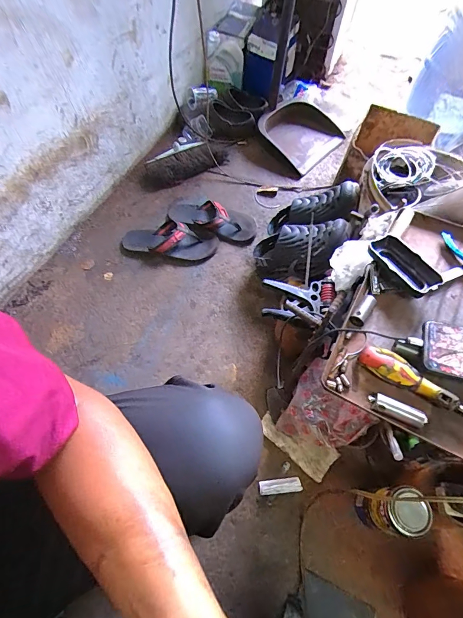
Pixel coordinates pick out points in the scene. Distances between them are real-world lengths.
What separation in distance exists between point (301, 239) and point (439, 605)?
26.42 inches

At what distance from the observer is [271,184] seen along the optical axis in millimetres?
1110

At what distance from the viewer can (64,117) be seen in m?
0.846

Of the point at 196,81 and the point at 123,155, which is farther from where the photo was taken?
the point at 196,81

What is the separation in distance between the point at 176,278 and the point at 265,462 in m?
0.506

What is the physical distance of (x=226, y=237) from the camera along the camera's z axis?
1.004 metres

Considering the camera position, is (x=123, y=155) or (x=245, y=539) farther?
(x=123, y=155)

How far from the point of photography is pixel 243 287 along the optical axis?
3.080 ft

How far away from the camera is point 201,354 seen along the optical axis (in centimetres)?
84.0

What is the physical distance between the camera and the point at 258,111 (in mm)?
1204

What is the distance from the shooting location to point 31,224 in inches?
34.11

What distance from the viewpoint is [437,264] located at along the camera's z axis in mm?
542

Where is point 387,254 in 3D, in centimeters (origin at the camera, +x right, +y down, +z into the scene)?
(23.9, -8.4, 53.9)

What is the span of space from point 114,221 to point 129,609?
97.5cm

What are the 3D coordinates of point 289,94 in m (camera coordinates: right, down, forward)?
(0.204, -0.754, 1.236)

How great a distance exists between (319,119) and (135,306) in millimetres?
948

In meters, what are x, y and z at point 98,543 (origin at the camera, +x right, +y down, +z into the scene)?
(-0.094, 0.165, 0.248)

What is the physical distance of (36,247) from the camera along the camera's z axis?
90.6 centimetres

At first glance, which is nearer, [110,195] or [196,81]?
[110,195]

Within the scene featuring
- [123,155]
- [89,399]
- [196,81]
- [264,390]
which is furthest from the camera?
[196,81]

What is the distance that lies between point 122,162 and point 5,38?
0.458 m

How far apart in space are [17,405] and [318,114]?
134.9 cm

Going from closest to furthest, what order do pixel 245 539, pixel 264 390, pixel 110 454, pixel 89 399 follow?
pixel 110 454, pixel 89 399, pixel 245 539, pixel 264 390
